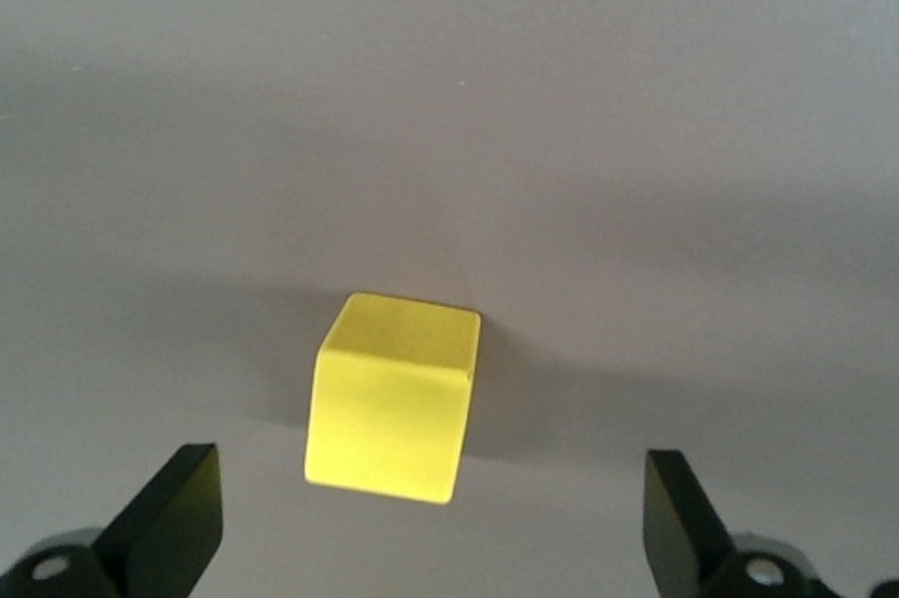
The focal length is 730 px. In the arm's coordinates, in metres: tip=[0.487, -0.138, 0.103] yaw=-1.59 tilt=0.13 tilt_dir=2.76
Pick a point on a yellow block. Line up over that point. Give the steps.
Yellow block: at (397, 359)
Spot straight below the gripper: (468, 293)
Gap right in the image ≈ -0.020 m
Gap up in the image ≈ -0.004 m
Image right, in the arm's axes = (cos(yaw), sin(yaw)) = (cos(-1.59), sin(-1.59)) = (-0.019, -1.000)
Image up, in the arm's axes = (-sin(yaw), cos(yaw)) = (1.000, -0.019)
Move = gap right · image right + gap up · image up = -0.020 · (-0.019, -1.000) + (-0.004) · (1.000, -0.019) = (-0.004, 0.020) m
New position = tip + move = (0.487, -0.138) + (-0.004, 0.020) = (0.483, -0.118) m
Distance to move = √((-0.004)² + 0.020²) = 0.02040 m
Already lined up (within 0.02 m)? 0.02040 ≥ 0.02, so no
